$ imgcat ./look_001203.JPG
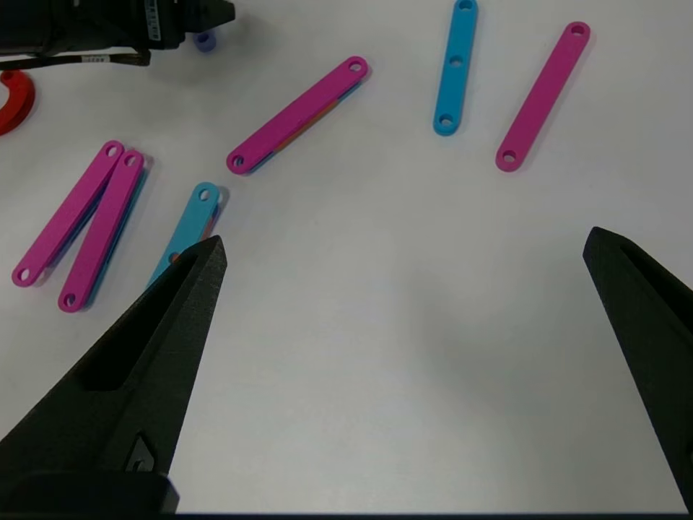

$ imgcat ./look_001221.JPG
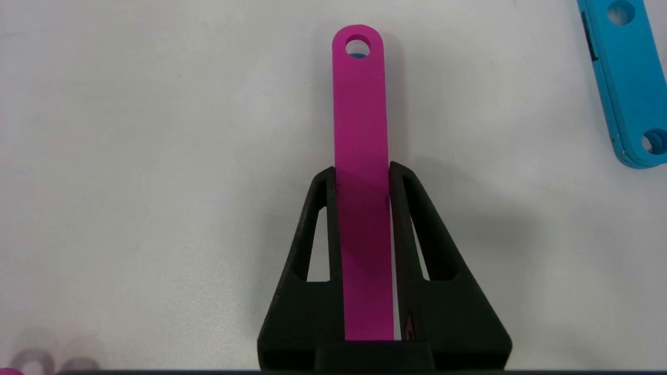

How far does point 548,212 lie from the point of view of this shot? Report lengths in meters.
0.127
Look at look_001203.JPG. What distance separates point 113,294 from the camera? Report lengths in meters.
0.347
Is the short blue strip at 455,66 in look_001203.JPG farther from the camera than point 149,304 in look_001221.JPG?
Yes.
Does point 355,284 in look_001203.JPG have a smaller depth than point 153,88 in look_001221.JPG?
No.
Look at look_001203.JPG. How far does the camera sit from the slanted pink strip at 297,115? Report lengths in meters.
0.347
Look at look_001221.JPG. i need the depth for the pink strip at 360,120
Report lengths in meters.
0.124
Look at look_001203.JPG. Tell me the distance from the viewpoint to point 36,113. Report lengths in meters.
0.419
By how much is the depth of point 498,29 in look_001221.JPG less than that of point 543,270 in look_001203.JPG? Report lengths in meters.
0.154
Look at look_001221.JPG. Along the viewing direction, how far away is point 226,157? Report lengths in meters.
0.138
